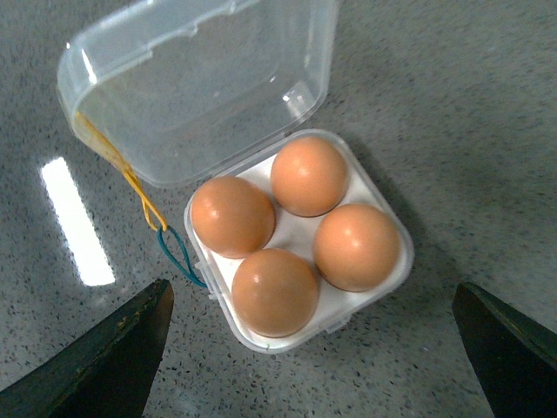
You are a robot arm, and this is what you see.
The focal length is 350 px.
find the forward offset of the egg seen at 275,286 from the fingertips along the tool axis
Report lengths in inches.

Moving straight along its axis, the tool tip reaches the level of the egg seen at 275,286 after 1.5 in.

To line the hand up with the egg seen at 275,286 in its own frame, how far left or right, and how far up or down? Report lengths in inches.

The in-plane displacement from the gripper axis to the egg seen at 275,286 amounts to 0.4 in left and 1.3 in down.

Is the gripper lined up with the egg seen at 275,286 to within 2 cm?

No.

